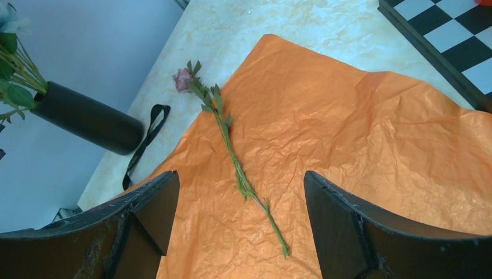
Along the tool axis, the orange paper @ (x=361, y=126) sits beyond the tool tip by 152 millimetres.
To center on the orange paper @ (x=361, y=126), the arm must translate right.
